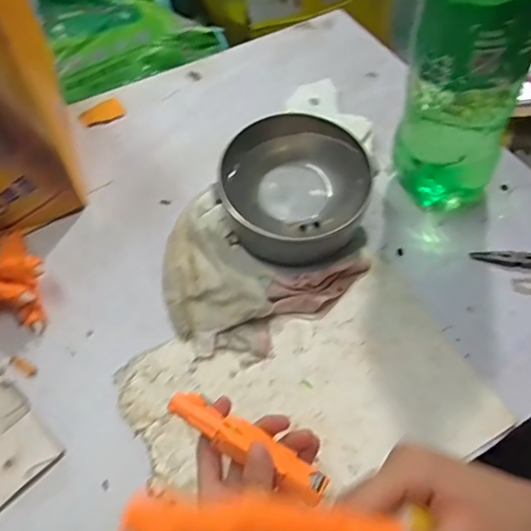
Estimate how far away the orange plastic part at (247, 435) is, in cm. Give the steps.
Edges: (171, 397), (325, 492)
Actual size ≈ 12.3 cm
Size in pixels = √((325 − 171)² + (492 − 397)²) = 181 px
Focal length ≈ 530 px
Distance = focal length × actual size ÷ size in pixels = 530 × 12.3 ÷ 181 = 36.0 cm
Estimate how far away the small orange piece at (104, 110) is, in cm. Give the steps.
Edges: (80, 123), (122, 104)
Actual size ≈ 5.6 cm
Size in pixels = √((122 − 80)² + (123 − 104)²) = 46 px
Distance = focal length × actual size ÷ size in pixels = 530 × 5.6 ÷ 46 = 64.5 cm
